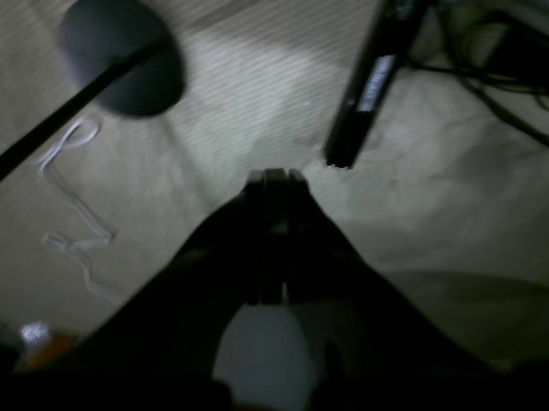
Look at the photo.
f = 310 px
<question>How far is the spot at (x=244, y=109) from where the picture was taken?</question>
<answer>7.2 inches from the camera.</answer>
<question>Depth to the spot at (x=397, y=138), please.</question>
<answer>Roughly 7.3 inches.</answer>
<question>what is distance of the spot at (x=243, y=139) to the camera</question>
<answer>Maybe 7.7 inches.</answer>
